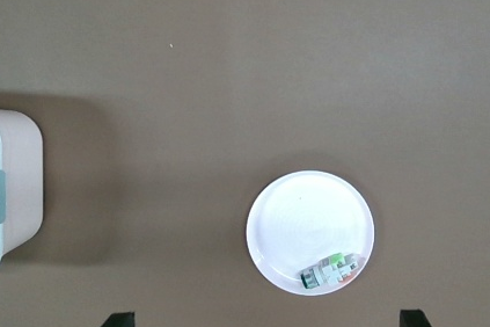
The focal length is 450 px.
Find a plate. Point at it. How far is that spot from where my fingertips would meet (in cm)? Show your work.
Where the fingertips would meet: pixel (268, 319), depth ≈ 16.4 cm
Plate: pixel (309, 217), depth ≈ 65.9 cm
Forward = object depth − fingertip depth = 65.9 − 16.4 = 49.5 cm
Right of the fingertips ≈ 2.8 cm
Down from the fingertips ≈ 3.0 cm
Distance = √(forward² + right² + down²) = √(49.5² + 2.8² + 3.0²) = 49.7 cm
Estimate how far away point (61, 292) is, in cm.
68.6
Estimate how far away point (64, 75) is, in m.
0.653
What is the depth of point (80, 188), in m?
0.669
